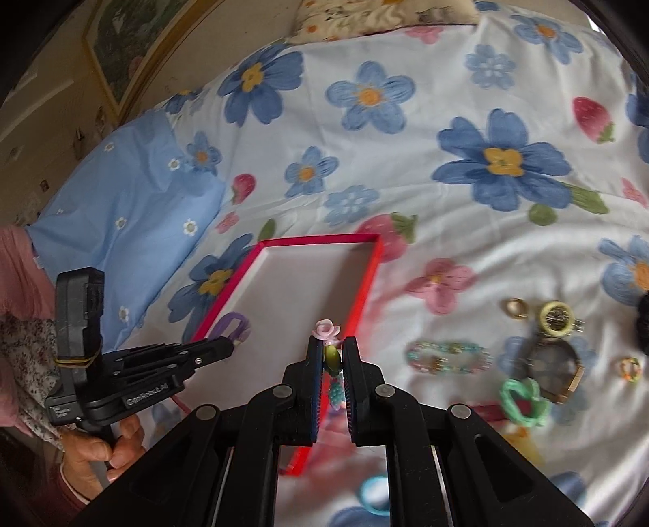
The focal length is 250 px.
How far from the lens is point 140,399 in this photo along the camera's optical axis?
11.3 cm

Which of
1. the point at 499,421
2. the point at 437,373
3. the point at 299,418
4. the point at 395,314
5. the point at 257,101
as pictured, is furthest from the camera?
the point at 257,101

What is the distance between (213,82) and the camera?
1.738ft

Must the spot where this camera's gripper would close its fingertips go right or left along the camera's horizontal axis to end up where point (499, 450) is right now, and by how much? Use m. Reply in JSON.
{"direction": "right", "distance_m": 0.043}

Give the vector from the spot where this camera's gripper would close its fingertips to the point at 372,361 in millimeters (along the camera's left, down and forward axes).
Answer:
(-41, 43, 98)

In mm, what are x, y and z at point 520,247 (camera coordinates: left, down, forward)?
(-231, -37, 236)

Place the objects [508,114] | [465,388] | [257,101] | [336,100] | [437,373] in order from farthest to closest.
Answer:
[257,101]
[336,100]
[508,114]
[437,373]
[465,388]

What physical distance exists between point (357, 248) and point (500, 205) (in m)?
0.230

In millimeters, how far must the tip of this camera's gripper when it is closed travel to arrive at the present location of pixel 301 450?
111

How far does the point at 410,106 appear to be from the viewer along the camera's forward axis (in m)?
0.395

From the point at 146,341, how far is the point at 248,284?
1.013ft

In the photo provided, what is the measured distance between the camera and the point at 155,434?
275mm

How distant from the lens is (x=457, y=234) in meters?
0.300

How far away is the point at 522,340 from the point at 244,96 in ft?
2.364

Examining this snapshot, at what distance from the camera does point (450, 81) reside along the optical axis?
33.5 centimetres

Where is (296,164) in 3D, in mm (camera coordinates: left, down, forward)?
(78, -276, 559)

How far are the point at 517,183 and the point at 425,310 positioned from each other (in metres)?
0.293

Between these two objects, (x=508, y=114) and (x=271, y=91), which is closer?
(x=508, y=114)

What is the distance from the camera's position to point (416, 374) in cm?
20.5

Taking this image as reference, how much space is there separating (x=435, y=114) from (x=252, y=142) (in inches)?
17.98

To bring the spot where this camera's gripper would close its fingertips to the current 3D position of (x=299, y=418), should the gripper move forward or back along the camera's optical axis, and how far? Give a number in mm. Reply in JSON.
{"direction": "back", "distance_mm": 63}

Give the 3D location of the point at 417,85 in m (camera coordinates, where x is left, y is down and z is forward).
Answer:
(-0.176, -0.385, 0.365)

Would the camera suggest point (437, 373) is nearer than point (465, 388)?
No

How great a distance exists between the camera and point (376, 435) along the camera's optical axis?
0.198ft

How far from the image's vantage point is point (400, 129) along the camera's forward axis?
426 mm

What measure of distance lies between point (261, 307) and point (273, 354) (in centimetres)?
8.4

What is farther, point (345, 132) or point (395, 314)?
point (345, 132)
